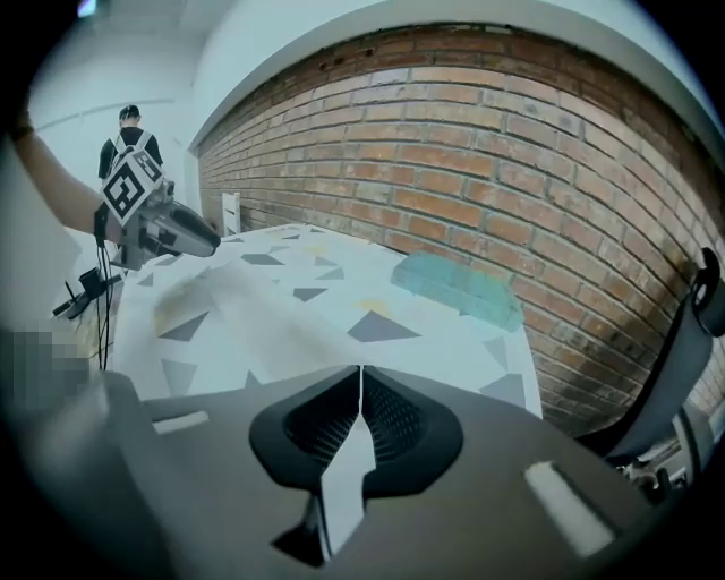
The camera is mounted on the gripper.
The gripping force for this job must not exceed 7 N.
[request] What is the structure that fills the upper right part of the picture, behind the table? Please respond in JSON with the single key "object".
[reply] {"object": "brick wall"}
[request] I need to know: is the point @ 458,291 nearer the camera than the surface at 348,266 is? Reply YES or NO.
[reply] YES
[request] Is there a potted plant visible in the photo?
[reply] No, there is not.
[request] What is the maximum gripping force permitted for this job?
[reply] 7 N
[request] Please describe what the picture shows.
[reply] A wide-angle view from a gripper shows a white table with a pattern of grey and yellow shapes and a teal translucent item on it, beside a brick wall, with an arm and a device bearing a black-and-white marker at the left and a person standing in the background.
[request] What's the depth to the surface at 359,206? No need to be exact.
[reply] 50 centimetres
